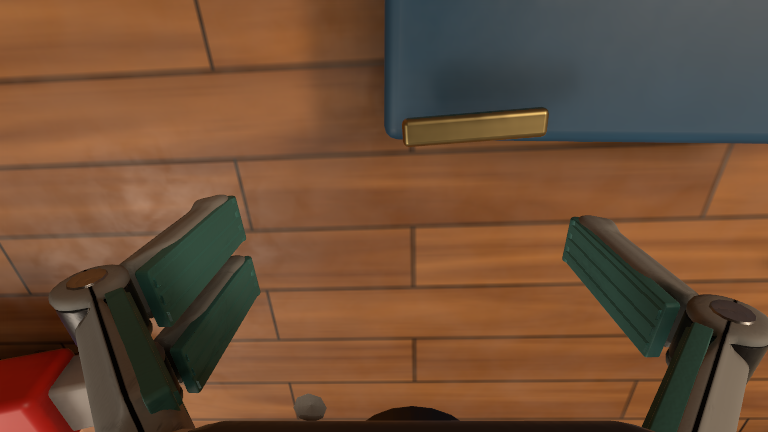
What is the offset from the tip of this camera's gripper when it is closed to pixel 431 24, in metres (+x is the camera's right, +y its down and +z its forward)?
(0.016, -0.103, 0.036)

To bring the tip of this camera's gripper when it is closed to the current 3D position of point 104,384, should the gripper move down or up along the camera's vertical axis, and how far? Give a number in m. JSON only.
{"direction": "down", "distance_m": 0.018}

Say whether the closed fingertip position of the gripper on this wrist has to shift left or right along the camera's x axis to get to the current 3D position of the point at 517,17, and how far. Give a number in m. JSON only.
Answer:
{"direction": "right", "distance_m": 0.057}

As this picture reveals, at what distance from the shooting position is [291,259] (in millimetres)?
291

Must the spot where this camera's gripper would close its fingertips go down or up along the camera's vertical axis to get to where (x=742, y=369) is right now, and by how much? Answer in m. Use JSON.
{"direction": "down", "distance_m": 0.022}

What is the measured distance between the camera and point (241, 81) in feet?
0.752

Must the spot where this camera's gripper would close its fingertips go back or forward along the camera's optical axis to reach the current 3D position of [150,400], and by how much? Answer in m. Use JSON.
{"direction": "back", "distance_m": 0.080}

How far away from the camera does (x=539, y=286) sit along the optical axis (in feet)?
0.970

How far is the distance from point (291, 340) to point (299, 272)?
0.081 metres

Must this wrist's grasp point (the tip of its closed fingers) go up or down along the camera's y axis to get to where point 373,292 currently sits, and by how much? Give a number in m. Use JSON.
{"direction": "down", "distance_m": 0.057}

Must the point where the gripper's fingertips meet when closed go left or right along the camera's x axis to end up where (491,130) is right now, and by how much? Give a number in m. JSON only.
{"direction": "right", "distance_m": 0.044}

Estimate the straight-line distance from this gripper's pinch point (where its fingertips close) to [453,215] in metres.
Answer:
0.144

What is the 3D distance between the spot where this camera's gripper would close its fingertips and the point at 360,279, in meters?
0.174

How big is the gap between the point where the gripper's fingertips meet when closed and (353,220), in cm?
14.4

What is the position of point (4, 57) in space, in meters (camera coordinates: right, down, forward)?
(-0.250, -0.104, 0.227)

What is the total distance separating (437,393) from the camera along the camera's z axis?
35.9 cm

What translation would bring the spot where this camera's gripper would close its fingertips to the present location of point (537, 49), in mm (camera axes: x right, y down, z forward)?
(69, -93, 39)

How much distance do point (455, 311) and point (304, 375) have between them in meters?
0.171

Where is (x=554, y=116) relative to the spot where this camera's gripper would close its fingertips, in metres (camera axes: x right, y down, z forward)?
(0.084, -0.063, 0.053)

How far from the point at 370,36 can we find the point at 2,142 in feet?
0.918
